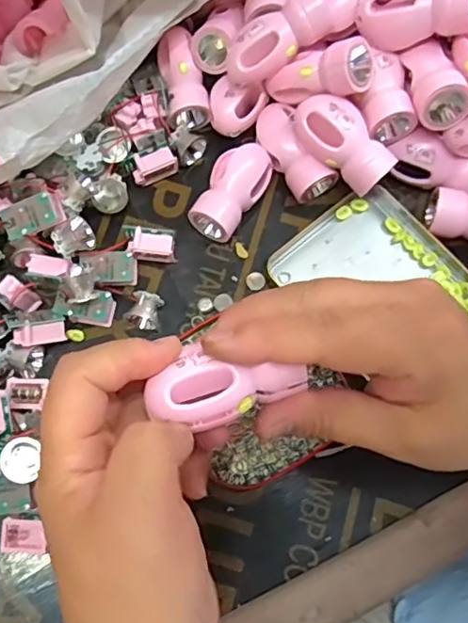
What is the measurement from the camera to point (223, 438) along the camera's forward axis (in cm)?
25.1

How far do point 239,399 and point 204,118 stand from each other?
0.225 meters

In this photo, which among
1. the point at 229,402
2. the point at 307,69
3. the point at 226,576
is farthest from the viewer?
the point at 307,69

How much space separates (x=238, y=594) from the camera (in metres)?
0.311

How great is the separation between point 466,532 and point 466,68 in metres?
0.259

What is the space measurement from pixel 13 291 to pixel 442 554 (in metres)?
0.282

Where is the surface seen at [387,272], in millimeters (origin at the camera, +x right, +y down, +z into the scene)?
(98, -25, 372)

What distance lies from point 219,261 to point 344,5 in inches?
6.98

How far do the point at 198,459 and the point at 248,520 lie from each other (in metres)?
0.087

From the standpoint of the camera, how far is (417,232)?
1.207ft

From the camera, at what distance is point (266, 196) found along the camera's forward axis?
38.2 centimetres

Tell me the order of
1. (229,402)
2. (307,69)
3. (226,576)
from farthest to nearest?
(307,69), (226,576), (229,402)

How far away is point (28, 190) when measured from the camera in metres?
0.337

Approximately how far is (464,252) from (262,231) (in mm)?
130

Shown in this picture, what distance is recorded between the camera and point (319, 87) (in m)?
0.347

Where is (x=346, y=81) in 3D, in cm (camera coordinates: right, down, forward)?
(6.5, -13.3, 33.5)

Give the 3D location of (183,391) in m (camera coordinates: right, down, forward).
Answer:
(-0.021, 0.032, 0.227)

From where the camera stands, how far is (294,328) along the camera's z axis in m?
0.217

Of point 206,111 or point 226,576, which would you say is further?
point 206,111

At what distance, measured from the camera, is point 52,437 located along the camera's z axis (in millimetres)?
203

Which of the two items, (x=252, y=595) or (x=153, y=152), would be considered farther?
(x=153, y=152)

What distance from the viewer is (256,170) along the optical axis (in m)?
0.365

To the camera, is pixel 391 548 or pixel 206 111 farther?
pixel 206 111
